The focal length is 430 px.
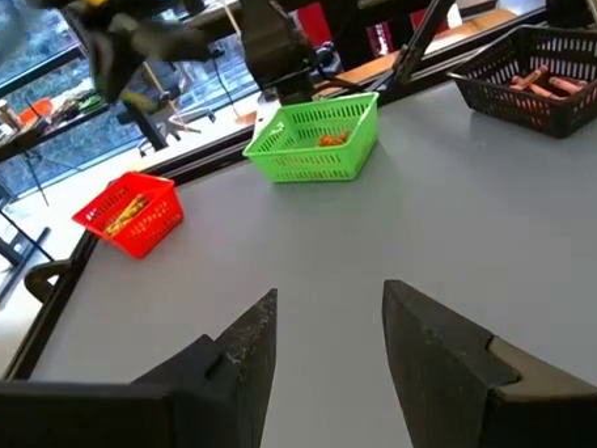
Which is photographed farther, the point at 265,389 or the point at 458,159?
the point at 458,159

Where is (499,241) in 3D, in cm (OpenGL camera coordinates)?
(16.6, -1.5, -35.6)

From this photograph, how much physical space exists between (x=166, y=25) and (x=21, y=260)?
2.96m

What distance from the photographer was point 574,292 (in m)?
0.30

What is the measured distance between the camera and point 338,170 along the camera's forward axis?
19.60 inches

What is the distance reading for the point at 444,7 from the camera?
1.763ft

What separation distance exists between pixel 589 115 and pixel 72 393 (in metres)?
0.49

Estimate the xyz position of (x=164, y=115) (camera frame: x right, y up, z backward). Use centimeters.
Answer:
(-78.9, 63.3, -245.3)

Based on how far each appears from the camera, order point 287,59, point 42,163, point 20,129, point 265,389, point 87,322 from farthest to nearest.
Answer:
point 42,163 → point 20,129 → point 287,59 → point 87,322 → point 265,389

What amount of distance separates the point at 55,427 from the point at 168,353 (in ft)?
1.32

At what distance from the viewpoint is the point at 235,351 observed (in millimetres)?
68

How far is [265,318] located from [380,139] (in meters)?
0.49

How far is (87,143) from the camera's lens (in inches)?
129.35

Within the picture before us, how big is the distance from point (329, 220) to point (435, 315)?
0.38 m

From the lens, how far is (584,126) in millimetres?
419

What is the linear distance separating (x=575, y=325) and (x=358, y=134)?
0.29 metres

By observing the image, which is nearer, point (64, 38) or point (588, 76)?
point (588, 76)

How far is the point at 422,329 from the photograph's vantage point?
0.257ft

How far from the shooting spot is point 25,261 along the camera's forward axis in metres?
2.68

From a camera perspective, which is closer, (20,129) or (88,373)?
(88,373)

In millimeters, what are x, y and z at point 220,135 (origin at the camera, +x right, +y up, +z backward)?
(-134, 151, -720)

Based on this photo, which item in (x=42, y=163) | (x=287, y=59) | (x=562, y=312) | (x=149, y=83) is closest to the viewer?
(x=562, y=312)

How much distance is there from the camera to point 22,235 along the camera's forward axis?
267.7cm
